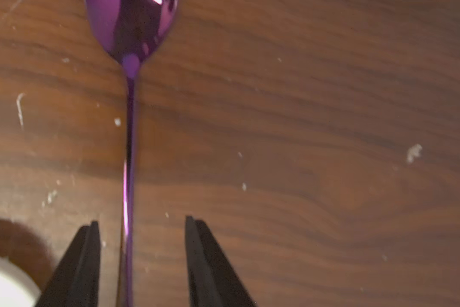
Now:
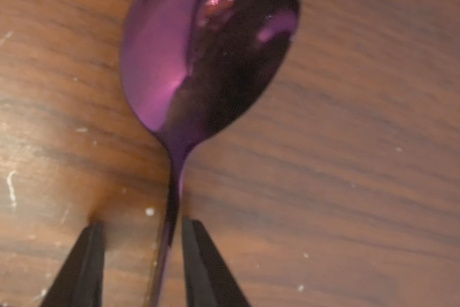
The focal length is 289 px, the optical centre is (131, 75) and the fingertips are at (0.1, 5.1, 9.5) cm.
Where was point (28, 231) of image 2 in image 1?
[31, 147]
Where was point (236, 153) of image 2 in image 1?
[171, 71]
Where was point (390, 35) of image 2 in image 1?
out of view
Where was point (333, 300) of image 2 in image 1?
[273, 198]
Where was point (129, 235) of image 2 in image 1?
[105, 144]
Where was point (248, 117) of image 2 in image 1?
[172, 42]
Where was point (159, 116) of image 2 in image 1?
[110, 39]
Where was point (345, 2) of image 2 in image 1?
out of view
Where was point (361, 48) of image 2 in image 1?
out of view
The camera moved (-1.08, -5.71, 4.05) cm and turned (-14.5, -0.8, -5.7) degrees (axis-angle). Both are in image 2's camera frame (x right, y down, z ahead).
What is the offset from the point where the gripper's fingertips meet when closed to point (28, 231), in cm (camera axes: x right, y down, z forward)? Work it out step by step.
Same point in image 1: (31, 147)
Lens distortion: small
Corrected for the turn = (31, 147) rotated by (14.5, 0.8, 5.7) degrees = (35, 63)
Parallax in y = 63 - 231 = -168 px
Pixels from centre = 63 - 75 = -12 px
Depth = (focal length × move down - pixels from centre × move ahead) / parallax = (289 × (-5.71) - (-12) × 4.05) / (-168) = (-1650.19 - (-48.6)) / (-168) = -1601.59 / (-168) = 9.5 cm
Right of the camera ≈ -3.4 cm
Down from the camera ≈ 4.8 cm
Offset = (right, down, depth) - fingertips = (-3.4, 4.8, 9.5) - (0.1, 5.1, 9.5) = (-3.5, -0.3, 0.0) cm
Between the fingers? maybe
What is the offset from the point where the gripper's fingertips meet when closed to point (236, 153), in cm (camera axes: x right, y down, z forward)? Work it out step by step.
Same point in image 1: (171, 71)
Lens distortion: small
Corrected for the turn = (171, 71) rotated by (14.5, 0.8, 5.7) degrees = (181, 0)
Parallax in y = 0 - 153 = -153 px
Pixels from centre = 0 - 75 = -75 px
Depth = (focal length × move down - pixels from centre × move ahead) / parallax = (289 × (-5.71) - (-75) × 4.05) / (-153) = (-1650.19 - (-303.75)) / (-153) = -1346.44 / (-153) = 8.8 cm
Right of the camera ≈ 3.2 cm
Down from the camera ≈ 2.2 cm
Offset = (right, down, depth) - fingertips = (3.2, 2.2, 8.8) - (0.1, 5.1, 9.5) = (3.1, -2.9, -0.7) cm
Between the fingers? no
